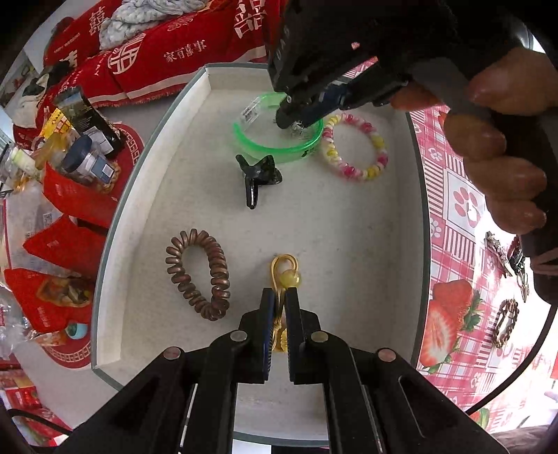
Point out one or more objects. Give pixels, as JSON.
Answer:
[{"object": "yellow cord hair tie", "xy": [286, 268]}]

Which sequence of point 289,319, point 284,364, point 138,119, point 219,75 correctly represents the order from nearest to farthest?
point 289,319, point 284,364, point 219,75, point 138,119

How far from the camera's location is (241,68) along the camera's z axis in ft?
0.537

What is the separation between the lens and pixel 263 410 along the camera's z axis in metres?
0.113

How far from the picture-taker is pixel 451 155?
7.06 inches

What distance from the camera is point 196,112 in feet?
0.583

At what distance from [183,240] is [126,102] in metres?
1.372

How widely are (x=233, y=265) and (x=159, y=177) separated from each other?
99 mm

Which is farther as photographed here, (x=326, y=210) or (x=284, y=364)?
(x=326, y=210)

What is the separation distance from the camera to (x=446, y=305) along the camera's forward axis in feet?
0.453

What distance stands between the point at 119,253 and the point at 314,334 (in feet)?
0.446

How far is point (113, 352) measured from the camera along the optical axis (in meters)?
0.109

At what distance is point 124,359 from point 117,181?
0.463 m

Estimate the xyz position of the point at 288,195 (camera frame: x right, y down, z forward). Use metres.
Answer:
(0.005, -0.031, 0.154)

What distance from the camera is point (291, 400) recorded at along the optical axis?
4.60 inches

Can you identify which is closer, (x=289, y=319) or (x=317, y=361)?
(x=317, y=361)

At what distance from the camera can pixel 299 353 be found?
71 millimetres

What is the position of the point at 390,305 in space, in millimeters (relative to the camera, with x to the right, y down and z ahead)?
(78, 48, 135)
